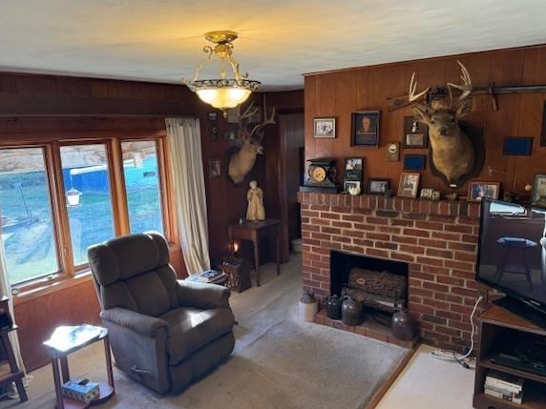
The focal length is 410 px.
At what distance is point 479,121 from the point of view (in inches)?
126

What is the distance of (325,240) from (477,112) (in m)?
1.75

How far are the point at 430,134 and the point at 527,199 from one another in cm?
84

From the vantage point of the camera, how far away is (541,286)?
2647 millimetres

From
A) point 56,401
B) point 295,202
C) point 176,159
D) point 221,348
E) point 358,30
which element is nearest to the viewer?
point 358,30

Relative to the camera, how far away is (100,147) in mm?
4030

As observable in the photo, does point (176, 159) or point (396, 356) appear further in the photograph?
point (176, 159)

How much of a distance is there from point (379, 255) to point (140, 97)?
9.10ft

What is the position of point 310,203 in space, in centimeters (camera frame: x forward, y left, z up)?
(406, -37, 1)

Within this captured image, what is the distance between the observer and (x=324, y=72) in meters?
3.86

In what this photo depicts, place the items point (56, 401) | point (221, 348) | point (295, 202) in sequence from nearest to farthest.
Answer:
point (56, 401), point (221, 348), point (295, 202)

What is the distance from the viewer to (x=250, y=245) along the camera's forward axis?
5604 millimetres

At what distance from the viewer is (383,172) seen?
3.66m

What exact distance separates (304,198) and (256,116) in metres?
1.87

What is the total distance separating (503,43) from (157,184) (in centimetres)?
349

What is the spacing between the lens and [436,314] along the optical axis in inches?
139

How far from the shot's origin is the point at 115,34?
6.77 ft

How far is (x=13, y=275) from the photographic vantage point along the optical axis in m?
3.45

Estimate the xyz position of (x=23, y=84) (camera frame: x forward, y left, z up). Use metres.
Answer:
(3.23, 1.97, 0.95)

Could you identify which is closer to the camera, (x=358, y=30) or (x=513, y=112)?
(x=358, y=30)

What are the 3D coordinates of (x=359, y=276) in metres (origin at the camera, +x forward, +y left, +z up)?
(3.98, -0.83, -0.70)

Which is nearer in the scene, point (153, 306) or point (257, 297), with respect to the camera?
point (153, 306)

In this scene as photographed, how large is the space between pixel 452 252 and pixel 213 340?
2067 millimetres
